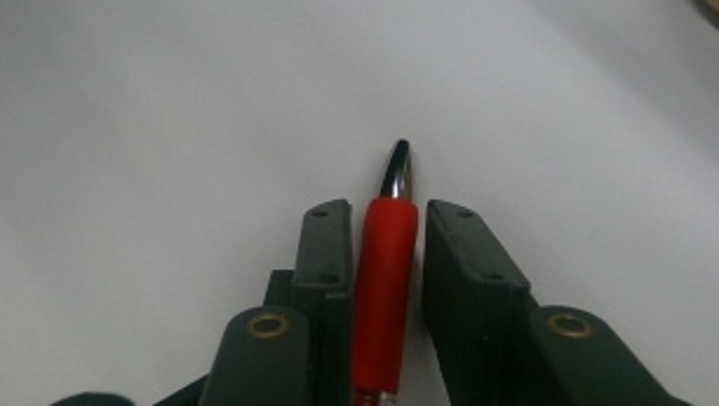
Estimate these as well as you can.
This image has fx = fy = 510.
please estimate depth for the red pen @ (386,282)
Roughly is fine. I'd estimate 4in.
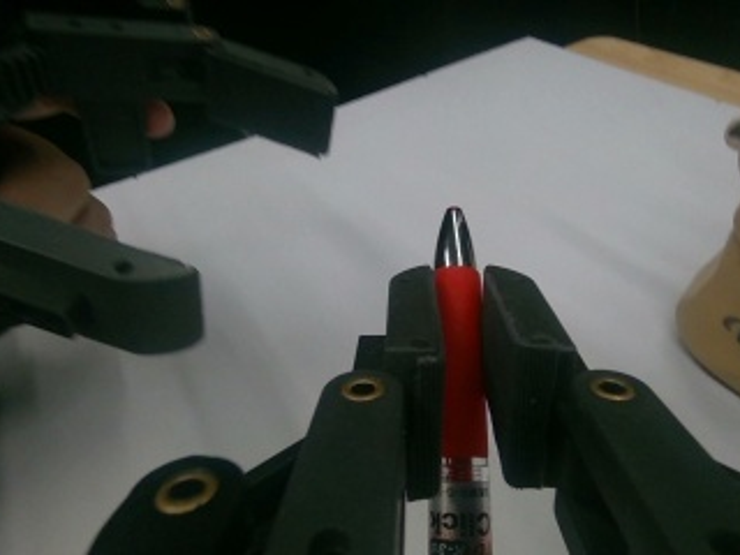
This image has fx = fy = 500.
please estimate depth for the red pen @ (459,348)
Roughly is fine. I'd estimate 3in.
